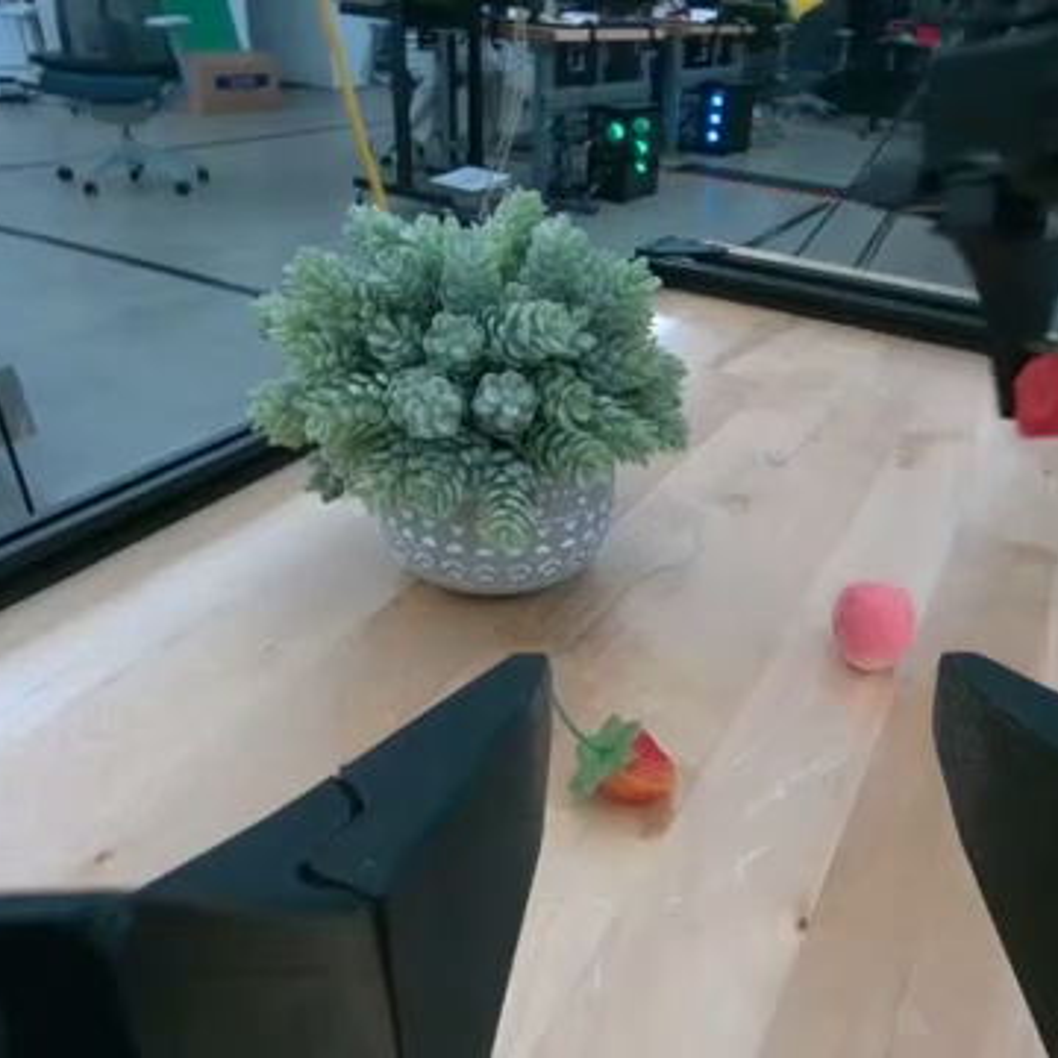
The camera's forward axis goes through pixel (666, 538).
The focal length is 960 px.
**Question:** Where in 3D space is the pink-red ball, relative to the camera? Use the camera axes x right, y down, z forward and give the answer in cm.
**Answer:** (7.6, 2.9, 34.2)

